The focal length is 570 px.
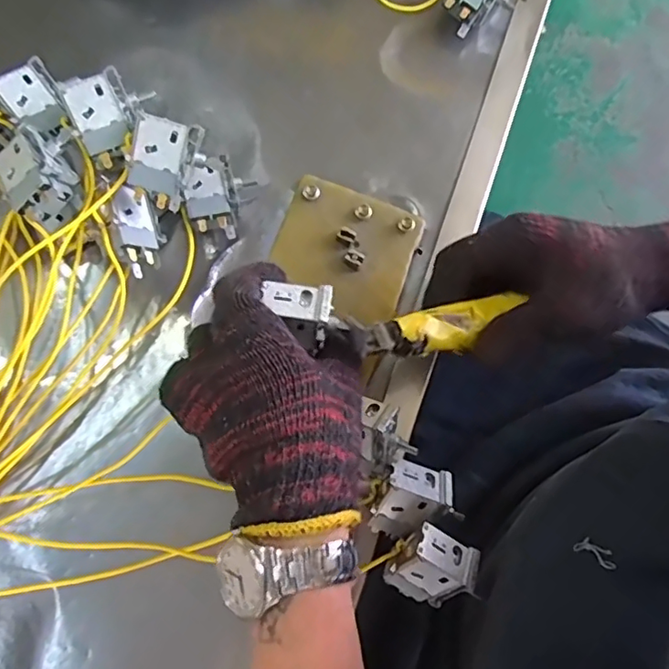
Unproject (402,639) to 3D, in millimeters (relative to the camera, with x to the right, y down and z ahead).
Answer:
(48, 216, 401)

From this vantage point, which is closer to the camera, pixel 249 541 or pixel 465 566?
pixel 249 541

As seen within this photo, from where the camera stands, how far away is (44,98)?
0.371m

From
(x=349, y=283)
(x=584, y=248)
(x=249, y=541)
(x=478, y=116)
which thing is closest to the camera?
(x=249, y=541)

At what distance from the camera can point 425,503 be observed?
1.101 ft

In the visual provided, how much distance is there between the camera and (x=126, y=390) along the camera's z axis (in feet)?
1.308

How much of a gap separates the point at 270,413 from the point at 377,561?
145mm

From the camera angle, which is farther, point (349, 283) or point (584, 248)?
point (349, 283)

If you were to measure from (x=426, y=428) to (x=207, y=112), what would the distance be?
31.2 centimetres

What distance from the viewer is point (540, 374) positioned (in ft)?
1.515

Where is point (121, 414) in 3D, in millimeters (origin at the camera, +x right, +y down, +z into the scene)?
(-147, 55, 392)

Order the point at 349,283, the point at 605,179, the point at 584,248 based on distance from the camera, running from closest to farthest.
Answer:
1. the point at 584,248
2. the point at 349,283
3. the point at 605,179

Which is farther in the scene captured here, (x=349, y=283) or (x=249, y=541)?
(x=349, y=283)

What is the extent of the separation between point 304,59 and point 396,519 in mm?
358

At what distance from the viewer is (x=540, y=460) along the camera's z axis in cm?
42.9

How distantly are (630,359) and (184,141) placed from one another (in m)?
0.372

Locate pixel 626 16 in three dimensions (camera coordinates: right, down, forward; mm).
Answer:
(698, -759, 1355)

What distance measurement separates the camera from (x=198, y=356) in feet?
1.007

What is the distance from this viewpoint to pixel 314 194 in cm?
41.2

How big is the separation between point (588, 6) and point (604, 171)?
405 millimetres

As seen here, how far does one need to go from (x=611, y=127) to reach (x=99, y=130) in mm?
1286

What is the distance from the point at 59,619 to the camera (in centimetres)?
35.6

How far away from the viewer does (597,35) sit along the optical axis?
1330 millimetres
